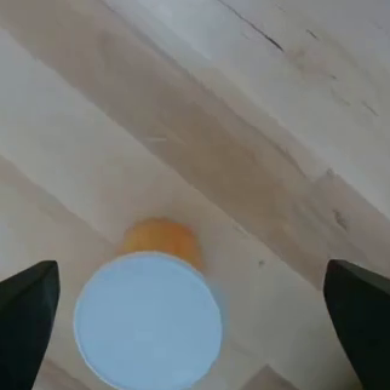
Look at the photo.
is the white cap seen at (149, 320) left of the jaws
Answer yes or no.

Yes.

